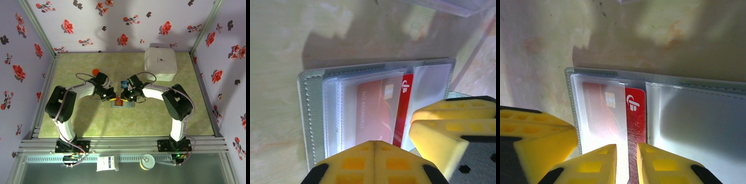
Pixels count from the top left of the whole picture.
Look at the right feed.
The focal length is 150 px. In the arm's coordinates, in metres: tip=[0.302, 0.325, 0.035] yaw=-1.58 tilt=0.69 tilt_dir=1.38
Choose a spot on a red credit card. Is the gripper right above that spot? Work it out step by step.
Red credit card: at (636, 115)
Spot straight below the gripper: (640, 138)
Gap right in the picture ~ -0.003 m
Gap up in the picture ~ 0.018 m
Picture right, in the arm's axes = (cos(yaw), sin(yaw)) = (cos(-1.58), sin(-1.58)) = (-0.009, -1.000)
Picture up, in the arm's axes = (-sin(yaw), cos(yaw)) = (1.000, -0.009)
Move = gap right * picture right + gap up * picture up = -0.003 * (-0.009, -1.000) + 0.018 * (1.000, -0.009) = (0.018, 0.003) m
Target = tip + move = (0.302, 0.325) + (0.018, 0.003) = (0.320, 0.328) m
Length of the move = sqrt(0.018**2 + 0.003**2) = 0.018 m
Lined up (within 0.02 m)? 0.018 < 0.02, so yes
